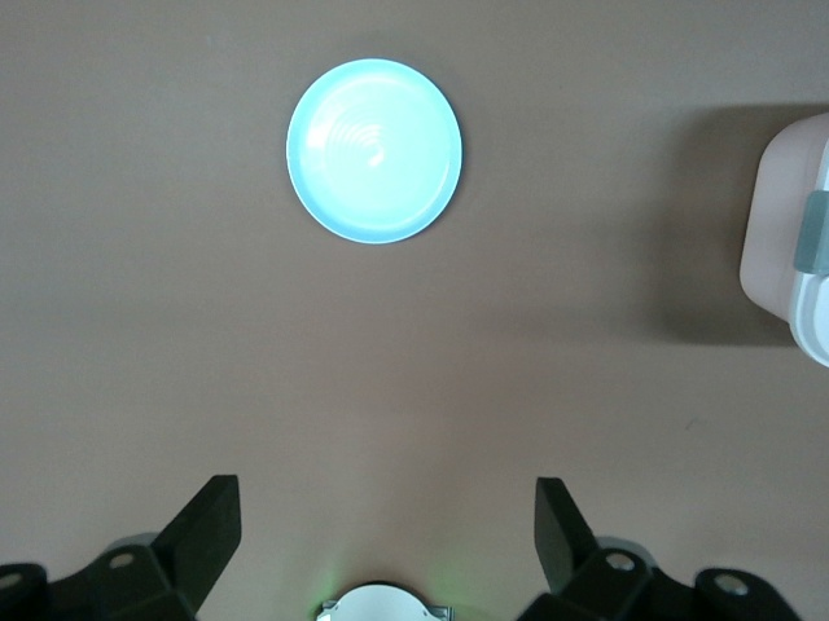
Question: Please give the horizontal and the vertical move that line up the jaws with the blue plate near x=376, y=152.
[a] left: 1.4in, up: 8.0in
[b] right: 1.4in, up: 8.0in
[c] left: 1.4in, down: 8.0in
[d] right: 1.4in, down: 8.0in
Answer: a

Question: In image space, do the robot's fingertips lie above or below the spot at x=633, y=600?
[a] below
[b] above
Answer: b

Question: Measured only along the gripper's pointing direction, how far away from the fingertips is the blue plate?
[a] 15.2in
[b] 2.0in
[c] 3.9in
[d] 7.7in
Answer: a

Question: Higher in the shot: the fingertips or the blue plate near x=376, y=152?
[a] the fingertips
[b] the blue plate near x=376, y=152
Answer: b

